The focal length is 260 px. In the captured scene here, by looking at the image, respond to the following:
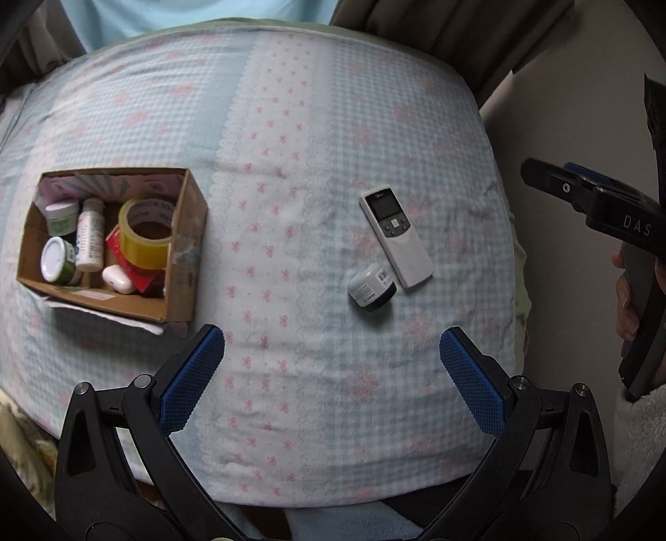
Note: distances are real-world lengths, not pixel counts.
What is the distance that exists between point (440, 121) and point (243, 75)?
44.8cm

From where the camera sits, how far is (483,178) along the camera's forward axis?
46.8 centimetres

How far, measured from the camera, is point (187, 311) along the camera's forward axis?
28.6 cm

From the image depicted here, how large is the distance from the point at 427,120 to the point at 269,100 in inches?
13.44

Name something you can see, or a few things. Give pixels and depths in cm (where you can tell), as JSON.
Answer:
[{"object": "cardboard box", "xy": [176, 266]}, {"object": "white bottle", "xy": [91, 238]}, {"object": "remote", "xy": [396, 236], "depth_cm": 39.1}]

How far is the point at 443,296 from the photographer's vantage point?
39.7 cm

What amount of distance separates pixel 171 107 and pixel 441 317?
25.06 inches

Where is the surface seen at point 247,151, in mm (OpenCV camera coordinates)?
(-137, -188, 372)

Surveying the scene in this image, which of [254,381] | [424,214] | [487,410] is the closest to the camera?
[487,410]

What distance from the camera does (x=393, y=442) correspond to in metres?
0.32

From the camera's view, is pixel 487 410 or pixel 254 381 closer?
pixel 487 410

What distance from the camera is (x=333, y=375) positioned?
0.33 meters

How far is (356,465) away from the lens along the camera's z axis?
30.5cm

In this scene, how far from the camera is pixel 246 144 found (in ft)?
1.23

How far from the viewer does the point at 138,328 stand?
0.924 feet

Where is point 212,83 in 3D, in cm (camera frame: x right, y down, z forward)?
(-24.4, -37.8, 38.2)

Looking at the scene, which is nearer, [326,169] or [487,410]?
[487,410]

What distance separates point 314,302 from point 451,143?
0.45m
